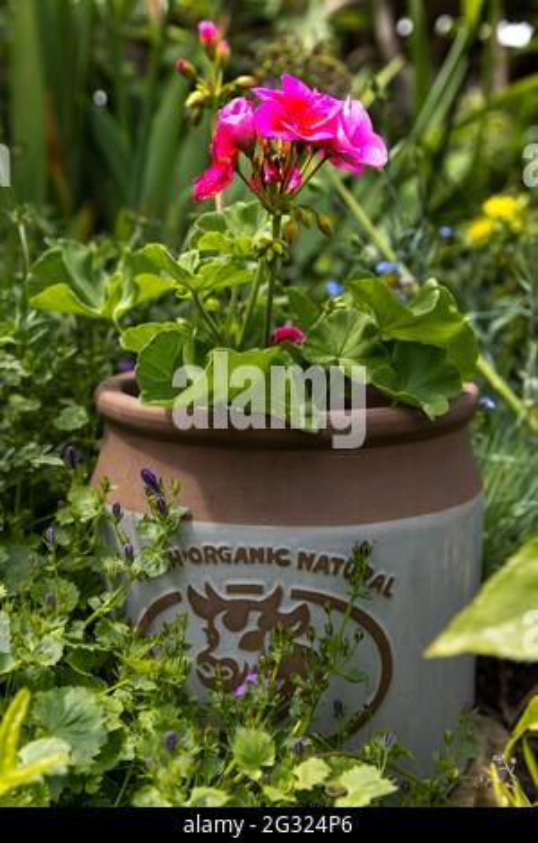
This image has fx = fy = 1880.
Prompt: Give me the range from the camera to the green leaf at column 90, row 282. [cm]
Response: 104.7

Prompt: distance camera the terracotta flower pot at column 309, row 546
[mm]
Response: 937

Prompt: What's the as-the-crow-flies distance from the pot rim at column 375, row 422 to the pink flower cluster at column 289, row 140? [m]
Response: 0.147

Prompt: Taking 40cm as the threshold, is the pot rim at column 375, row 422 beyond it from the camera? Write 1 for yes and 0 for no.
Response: 1

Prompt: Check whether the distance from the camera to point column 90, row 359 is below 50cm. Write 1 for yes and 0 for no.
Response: 0

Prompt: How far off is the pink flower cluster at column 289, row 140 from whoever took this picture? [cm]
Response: 91.0

